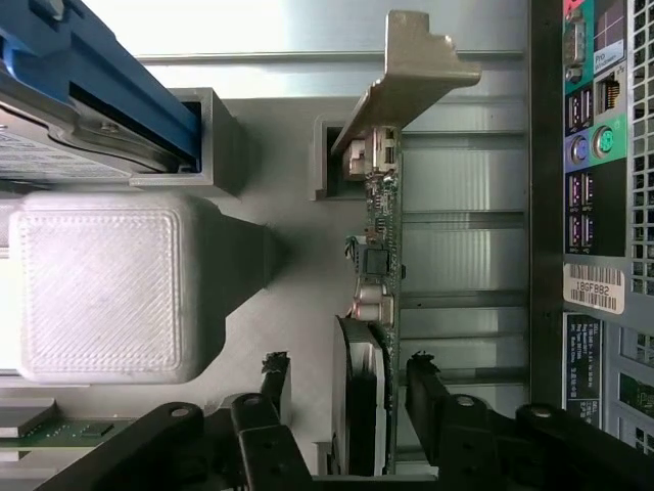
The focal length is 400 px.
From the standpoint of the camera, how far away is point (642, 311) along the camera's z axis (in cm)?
14.0

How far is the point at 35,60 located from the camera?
0.070m

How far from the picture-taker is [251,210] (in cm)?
19.7

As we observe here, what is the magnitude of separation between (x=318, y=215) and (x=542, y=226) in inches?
4.12

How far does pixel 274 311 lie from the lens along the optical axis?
0.650ft

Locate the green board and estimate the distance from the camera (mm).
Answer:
(380, 257), 124 mm

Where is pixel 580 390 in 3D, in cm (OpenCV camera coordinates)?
(12.0, 6.6, 18.7)

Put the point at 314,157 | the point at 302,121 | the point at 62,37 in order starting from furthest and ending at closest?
the point at 302,121 > the point at 314,157 > the point at 62,37

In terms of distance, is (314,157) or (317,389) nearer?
(314,157)

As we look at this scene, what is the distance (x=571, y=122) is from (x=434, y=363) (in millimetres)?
129

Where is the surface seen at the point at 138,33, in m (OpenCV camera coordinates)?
(-0.093, -0.108, 0.198)

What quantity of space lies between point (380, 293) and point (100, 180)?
0.142 m

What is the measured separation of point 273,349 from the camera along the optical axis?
19.9 cm

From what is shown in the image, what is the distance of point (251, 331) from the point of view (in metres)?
0.198

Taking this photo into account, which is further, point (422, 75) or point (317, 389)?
point (317, 389)

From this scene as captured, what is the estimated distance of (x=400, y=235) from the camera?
0.391 feet

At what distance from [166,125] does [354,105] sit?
99mm

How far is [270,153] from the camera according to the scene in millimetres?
196
